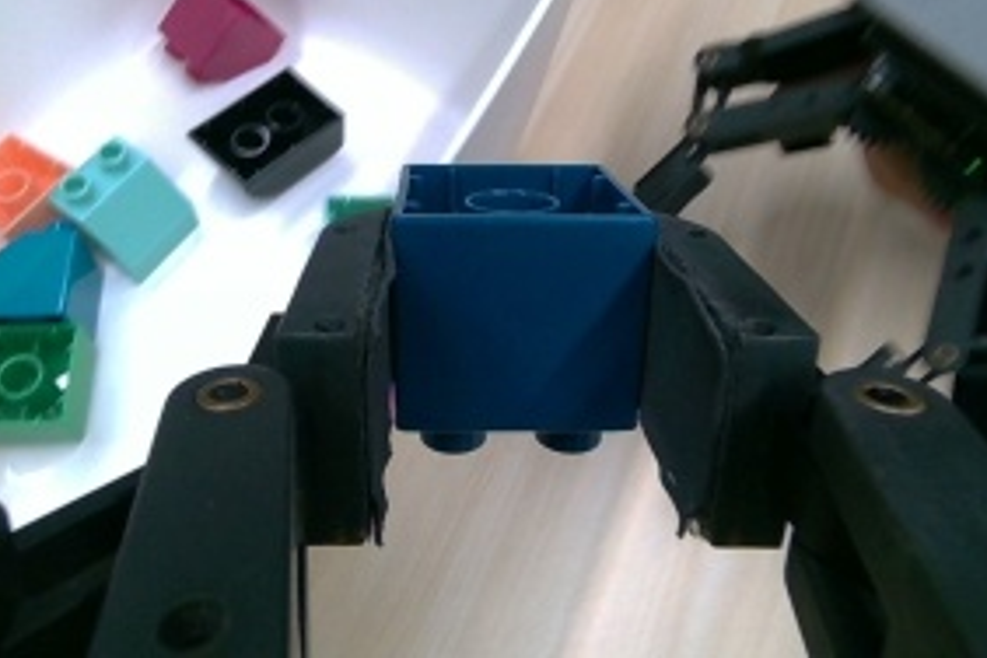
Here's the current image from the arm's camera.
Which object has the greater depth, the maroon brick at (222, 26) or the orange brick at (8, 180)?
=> the maroon brick
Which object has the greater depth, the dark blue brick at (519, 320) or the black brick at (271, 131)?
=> the black brick
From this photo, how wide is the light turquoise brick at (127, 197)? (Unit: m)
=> I'd estimate 0.040 m.
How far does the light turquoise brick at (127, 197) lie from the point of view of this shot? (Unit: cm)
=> Maybe 25.3 cm.
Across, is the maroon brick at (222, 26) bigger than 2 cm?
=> yes
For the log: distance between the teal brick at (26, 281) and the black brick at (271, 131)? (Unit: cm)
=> Roughly 9.5 cm.
